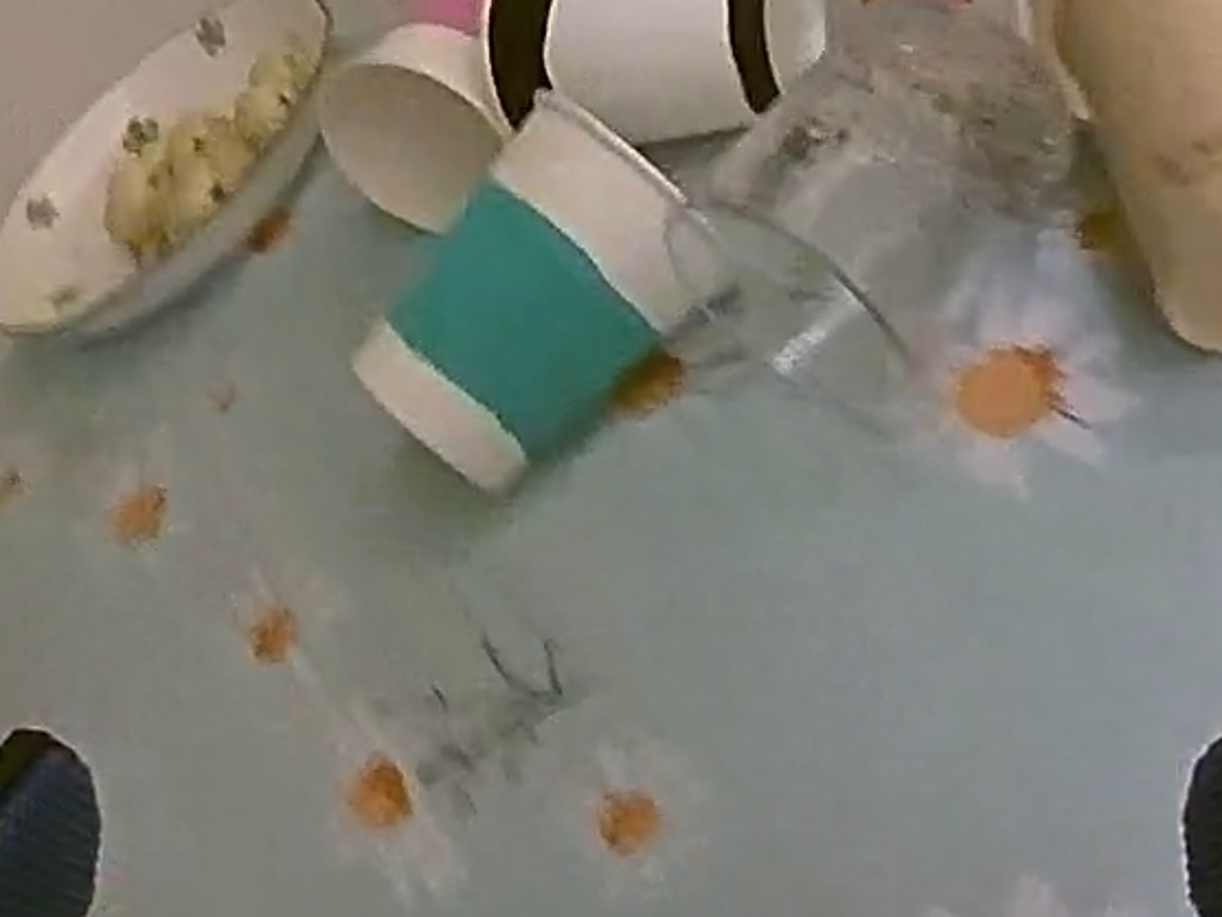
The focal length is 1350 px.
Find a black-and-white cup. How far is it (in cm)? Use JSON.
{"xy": [652, 29], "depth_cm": 39.4}
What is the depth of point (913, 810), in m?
0.263
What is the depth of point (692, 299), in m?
0.359
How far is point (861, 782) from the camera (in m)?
0.273
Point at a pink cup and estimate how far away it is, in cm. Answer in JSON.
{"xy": [415, 117], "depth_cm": 43.6}
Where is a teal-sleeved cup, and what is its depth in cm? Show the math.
Location: (532, 308)
Endpoints: (434, 457), (655, 168)
Apparent size = √((655 - 434)² + (457 - 168)²) = 364 px
True size ≈ 9.3 cm
Distance from the camera = focal length × true size / apparent size = 1350 × 9.3 / 364 = 34.5 cm
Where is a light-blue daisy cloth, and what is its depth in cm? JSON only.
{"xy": [1091, 676], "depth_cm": 26.1}
